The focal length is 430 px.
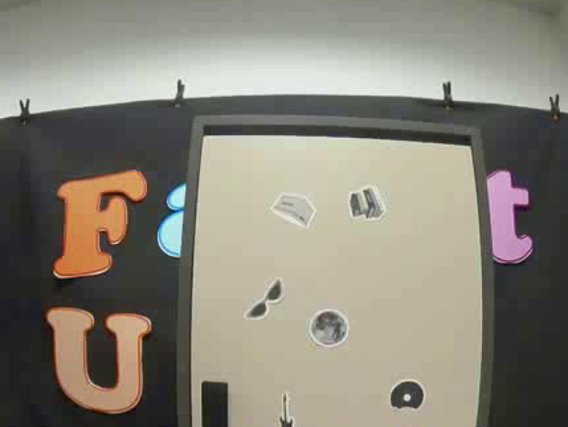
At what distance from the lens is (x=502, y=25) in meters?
1.877

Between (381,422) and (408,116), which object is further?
(408,116)

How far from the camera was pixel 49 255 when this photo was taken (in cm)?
101.0

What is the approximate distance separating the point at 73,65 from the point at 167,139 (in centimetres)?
110.2

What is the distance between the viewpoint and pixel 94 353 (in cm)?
91.3

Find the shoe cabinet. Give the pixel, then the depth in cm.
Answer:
[338, 365], 43.8 cm

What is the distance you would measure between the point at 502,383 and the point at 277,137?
2.750ft

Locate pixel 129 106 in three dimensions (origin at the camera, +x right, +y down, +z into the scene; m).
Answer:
(-0.449, -0.367, 1.182)

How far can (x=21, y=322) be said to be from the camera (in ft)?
3.119

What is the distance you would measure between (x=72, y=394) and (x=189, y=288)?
0.707 meters

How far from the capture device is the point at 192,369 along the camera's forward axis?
0.441 m

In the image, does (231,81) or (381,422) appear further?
(231,81)

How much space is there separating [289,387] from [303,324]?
8.2 centimetres

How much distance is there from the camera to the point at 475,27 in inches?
73.38

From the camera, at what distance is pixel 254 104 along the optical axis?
1.128m

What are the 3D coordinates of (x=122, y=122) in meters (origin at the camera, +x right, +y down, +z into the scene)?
(-0.458, -0.306, 1.159)

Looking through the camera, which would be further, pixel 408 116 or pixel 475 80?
pixel 475 80

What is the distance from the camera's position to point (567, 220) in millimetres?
996
